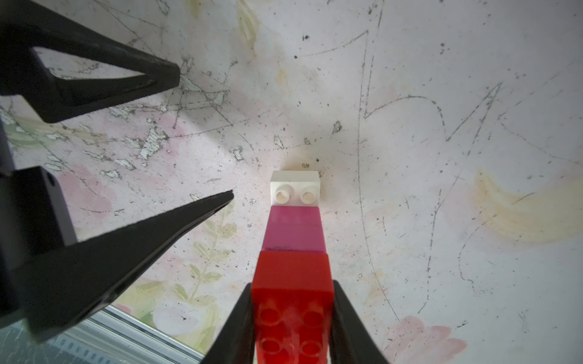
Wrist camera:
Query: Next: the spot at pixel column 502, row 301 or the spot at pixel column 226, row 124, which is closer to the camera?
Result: Between the spot at pixel column 502, row 301 and the spot at pixel column 226, row 124, the one more in the foreground is the spot at pixel column 226, row 124.
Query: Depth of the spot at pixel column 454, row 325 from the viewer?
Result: Measured from the camera, the spot at pixel column 454, row 325 is 248 mm away.
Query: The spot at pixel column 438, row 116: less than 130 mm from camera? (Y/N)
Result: N
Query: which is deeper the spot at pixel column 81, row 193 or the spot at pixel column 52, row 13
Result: When the spot at pixel column 81, row 193 and the spot at pixel column 52, row 13 are compared by camera distance, the farther is the spot at pixel column 81, row 193.
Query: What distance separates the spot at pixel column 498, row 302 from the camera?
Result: The distance between the lens and the spot at pixel column 498, row 302 is 232 mm.
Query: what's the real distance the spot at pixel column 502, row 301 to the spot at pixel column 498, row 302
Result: The distance separating the spot at pixel column 502, row 301 and the spot at pixel column 498, row 302 is roughly 4 mm.
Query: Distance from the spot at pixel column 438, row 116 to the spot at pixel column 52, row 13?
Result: The 3D distance between the spot at pixel column 52, row 13 and the spot at pixel column 438, row 116 comes to 236 mm.
